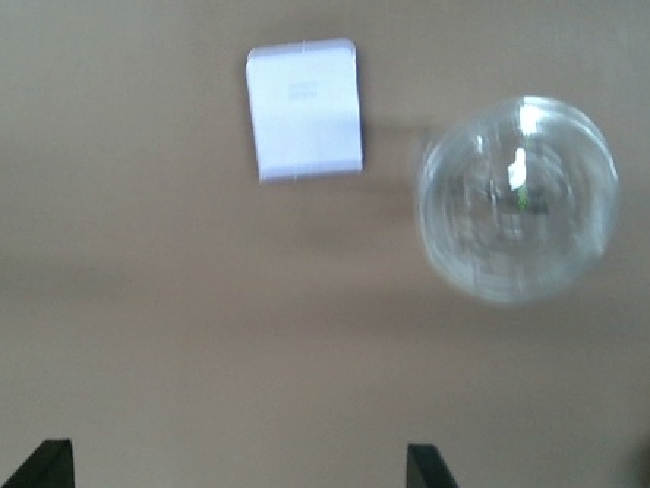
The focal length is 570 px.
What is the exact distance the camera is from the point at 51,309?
1.455 feet

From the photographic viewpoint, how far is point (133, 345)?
45.5 centimetres

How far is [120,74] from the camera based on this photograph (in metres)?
0.398

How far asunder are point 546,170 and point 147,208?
281 mm

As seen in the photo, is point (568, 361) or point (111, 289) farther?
point (568, 361)

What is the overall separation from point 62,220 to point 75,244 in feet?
0.068

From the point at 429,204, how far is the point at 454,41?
165 mm

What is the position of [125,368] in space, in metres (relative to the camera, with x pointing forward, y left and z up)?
(0.460, 0.167, -0.104)

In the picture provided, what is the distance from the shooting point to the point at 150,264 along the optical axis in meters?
0.437

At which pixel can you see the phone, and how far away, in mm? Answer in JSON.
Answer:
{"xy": [306, 112], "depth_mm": 401}

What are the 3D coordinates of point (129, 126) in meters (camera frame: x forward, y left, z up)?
(0.409, 0.144, 0.086)

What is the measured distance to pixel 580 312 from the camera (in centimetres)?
46.8

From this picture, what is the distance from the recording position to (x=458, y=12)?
400 mm

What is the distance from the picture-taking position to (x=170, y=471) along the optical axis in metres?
0.490

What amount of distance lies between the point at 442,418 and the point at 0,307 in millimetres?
380

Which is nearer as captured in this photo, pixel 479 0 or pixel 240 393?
pixel 479 0

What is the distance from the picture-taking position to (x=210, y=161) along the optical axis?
0.419 metres
